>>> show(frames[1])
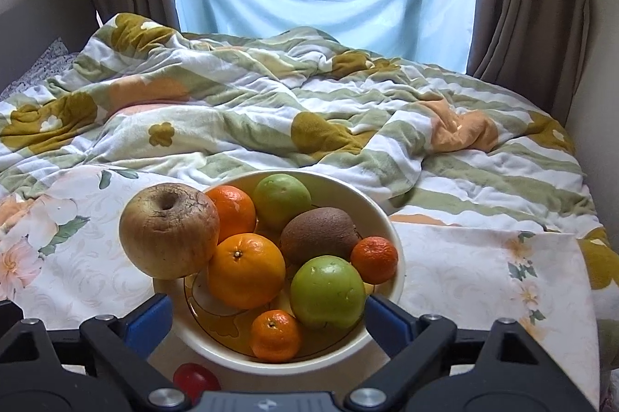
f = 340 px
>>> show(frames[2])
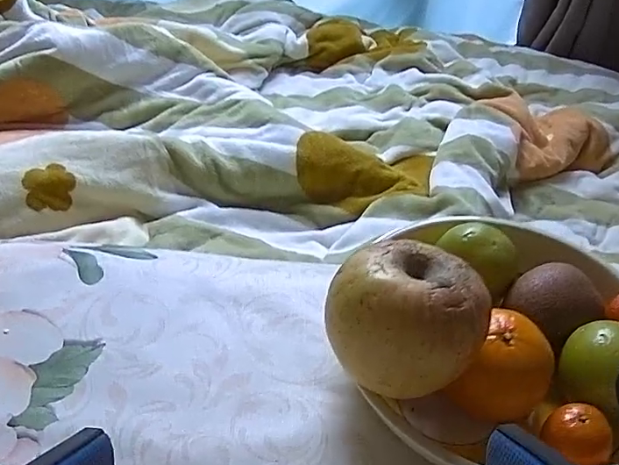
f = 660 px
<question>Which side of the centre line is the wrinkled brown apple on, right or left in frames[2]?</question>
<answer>right</answer>
